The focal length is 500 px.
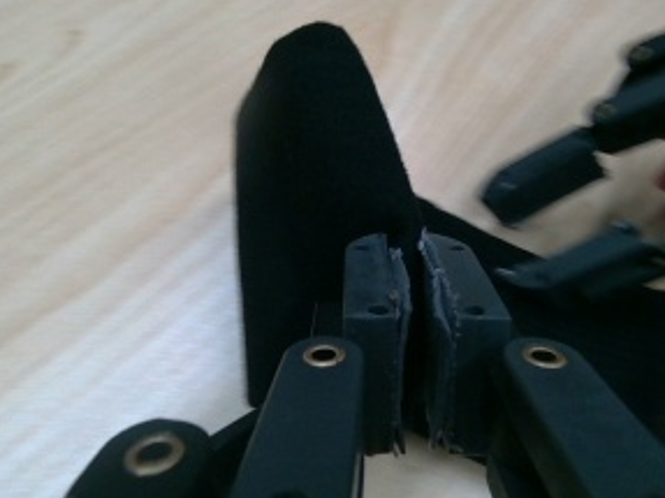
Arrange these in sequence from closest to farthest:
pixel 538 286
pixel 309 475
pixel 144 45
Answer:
pixel 309 475, pixel 538 286, pixel 144 45

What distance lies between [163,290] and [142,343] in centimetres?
1.9

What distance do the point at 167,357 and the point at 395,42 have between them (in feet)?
0.588

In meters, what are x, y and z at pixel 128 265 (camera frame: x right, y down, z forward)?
(-0.067, 0.005, 0.169)

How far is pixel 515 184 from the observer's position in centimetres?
16.8

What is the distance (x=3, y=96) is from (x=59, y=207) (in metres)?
0.067

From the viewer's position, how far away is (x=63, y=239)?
0.568ft

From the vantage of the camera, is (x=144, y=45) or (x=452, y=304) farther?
(x=144, y=45)

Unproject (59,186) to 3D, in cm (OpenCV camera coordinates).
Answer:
(-9.8, -2.3, 18.5)

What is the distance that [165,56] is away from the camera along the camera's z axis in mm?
228

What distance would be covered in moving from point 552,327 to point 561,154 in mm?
59

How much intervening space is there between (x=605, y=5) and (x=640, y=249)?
0.209m

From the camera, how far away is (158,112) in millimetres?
209

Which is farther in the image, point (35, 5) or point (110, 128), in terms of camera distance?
point (35, 5)

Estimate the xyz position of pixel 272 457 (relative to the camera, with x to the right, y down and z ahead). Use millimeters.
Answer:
(-6, 22, 53)

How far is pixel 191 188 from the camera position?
18.7cm

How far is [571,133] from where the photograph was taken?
16.4cm

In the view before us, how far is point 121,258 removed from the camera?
0.558 ft

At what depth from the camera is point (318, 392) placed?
0.201ft

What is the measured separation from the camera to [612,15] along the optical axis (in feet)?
0.884

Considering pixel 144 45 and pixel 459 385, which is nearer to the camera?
pixel 459 385

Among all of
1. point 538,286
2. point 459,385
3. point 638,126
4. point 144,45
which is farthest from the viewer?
point 144,45

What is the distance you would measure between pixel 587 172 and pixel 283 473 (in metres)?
0.154
